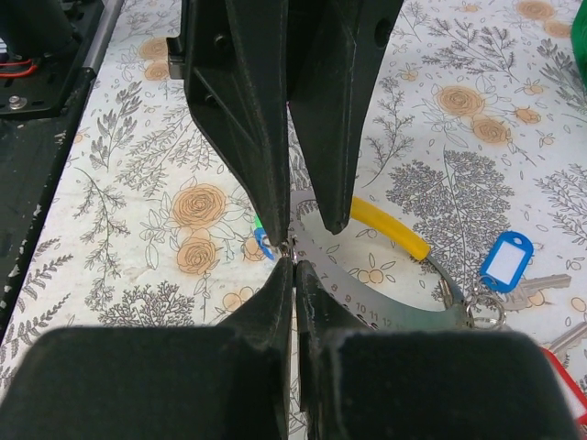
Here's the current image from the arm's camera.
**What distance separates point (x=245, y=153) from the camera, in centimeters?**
~15.0 centimeters

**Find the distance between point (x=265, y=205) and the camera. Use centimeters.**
~14.1 centimeters

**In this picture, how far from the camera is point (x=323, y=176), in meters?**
~0.156 meters

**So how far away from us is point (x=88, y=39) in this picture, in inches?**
~14.6 inches

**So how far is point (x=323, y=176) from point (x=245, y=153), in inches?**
~1.4 inches

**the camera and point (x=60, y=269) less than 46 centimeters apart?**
Yes

